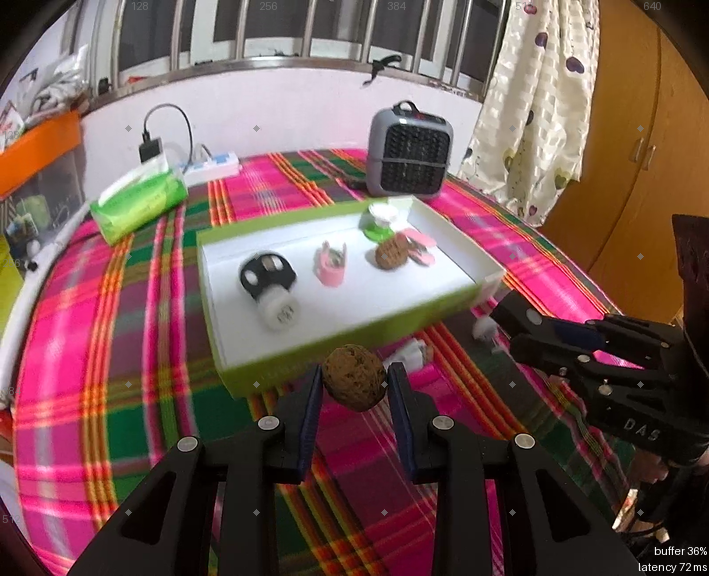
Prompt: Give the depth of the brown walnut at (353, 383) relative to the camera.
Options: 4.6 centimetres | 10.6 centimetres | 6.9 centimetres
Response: 10.6 centimetres

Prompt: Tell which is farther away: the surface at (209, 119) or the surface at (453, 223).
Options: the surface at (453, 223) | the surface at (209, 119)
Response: the surface at (209, 119)

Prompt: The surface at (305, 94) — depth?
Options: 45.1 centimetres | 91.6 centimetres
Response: 45.1 centimetres

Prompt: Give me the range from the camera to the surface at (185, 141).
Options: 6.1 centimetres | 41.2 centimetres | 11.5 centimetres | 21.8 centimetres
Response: 41.2 centimetres

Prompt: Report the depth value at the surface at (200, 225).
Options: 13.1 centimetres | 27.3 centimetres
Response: 27.3 centimetres

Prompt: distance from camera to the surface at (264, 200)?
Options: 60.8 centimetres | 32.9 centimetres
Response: 32.9 centimetres

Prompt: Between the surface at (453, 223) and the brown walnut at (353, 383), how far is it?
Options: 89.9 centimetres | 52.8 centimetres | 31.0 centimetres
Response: 31.0 centimetres

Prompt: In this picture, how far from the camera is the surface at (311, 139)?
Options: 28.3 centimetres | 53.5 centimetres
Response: 53.5 centimetres

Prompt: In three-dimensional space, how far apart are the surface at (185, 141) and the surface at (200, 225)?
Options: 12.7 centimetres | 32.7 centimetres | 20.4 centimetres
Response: 32.7 centimetres

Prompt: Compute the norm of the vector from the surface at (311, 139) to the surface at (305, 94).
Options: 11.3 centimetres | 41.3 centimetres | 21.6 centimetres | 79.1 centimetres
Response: 11.3 centimetres

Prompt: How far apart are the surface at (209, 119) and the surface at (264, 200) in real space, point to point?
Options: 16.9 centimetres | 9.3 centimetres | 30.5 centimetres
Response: 30.5 centimetres

